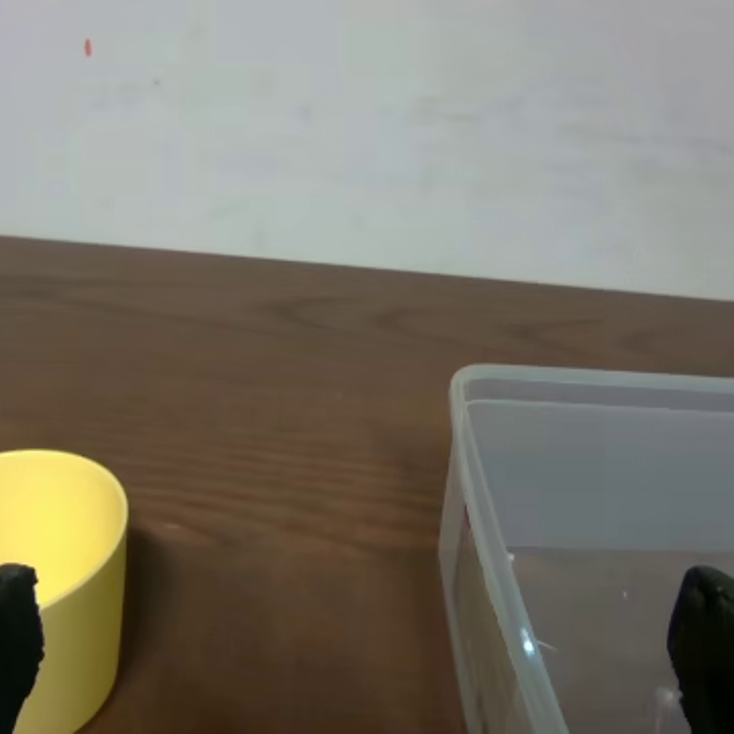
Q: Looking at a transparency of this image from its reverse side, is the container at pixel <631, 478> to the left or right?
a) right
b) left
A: b
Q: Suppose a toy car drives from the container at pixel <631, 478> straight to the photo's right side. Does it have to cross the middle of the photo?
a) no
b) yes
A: a
